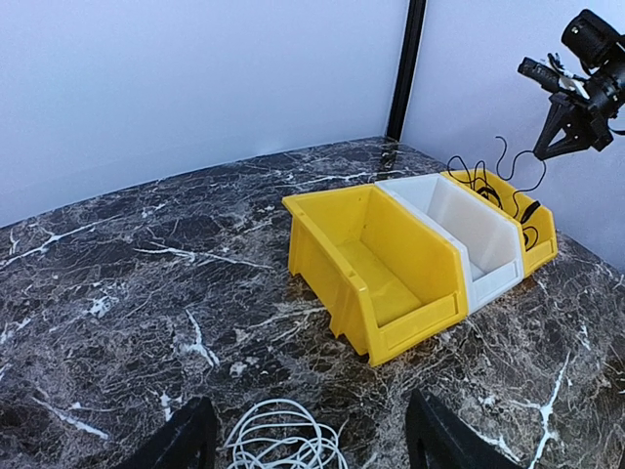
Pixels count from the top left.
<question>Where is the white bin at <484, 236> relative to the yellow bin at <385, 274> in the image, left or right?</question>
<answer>right</answer>
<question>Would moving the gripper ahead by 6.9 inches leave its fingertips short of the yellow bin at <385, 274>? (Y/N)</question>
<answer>Y</answer>
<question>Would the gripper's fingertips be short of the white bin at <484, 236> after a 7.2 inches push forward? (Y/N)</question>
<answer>Y</answer>
